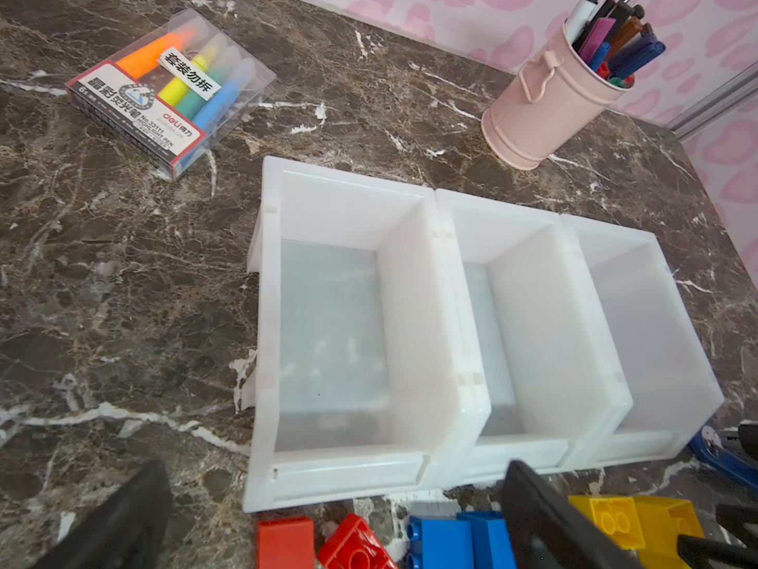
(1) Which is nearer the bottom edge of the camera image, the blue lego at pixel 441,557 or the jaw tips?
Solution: the blue lego at pixel 441,557
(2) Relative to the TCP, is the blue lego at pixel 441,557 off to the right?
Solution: yes
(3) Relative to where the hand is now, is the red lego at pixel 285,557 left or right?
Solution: left
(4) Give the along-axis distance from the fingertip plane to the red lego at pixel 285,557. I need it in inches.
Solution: around 2 in
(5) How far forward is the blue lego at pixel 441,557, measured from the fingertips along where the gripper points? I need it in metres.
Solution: around 0.06 m
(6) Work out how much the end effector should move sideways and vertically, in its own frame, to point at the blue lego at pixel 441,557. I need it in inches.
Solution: 3 in to the right and 6 in down
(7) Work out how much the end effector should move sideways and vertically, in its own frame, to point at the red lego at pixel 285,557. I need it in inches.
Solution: 1 in to the left and 5 in down
